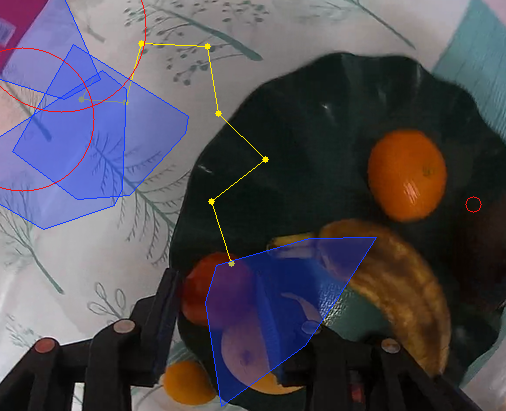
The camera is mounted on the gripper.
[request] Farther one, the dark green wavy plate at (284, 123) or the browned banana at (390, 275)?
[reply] the dark green wavy plate
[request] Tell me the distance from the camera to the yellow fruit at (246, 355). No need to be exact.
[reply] 0.11 m
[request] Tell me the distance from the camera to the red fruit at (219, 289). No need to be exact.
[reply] 0.11 m
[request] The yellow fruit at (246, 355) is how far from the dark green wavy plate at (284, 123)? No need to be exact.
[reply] 0.12 m
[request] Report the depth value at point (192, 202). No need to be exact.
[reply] 0.13 m
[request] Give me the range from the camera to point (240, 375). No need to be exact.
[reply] 0.11 m
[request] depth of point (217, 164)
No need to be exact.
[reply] 0.13 m
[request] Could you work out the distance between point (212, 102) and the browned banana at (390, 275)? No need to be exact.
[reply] 0.14 m
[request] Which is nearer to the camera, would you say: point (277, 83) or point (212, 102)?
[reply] point (277, 83)
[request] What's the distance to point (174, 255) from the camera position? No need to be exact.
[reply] 0.13 m
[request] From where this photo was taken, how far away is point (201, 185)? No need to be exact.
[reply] 0.13 m
